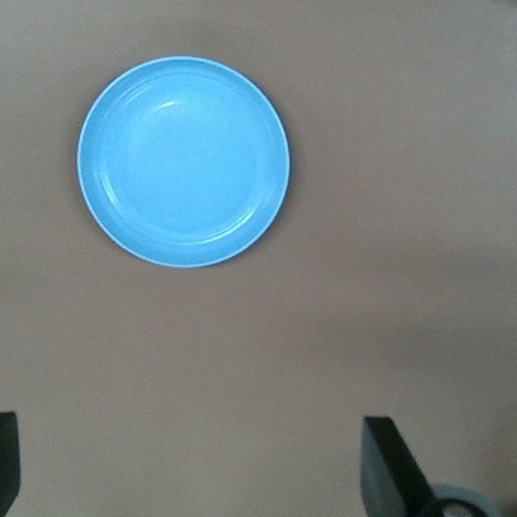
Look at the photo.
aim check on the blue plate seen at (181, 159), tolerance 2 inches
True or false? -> False.
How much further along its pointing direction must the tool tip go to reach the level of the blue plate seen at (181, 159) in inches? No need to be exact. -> 16 inches.
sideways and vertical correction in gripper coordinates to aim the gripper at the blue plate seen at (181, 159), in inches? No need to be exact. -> Left: 1 inch and up: 3 inches.
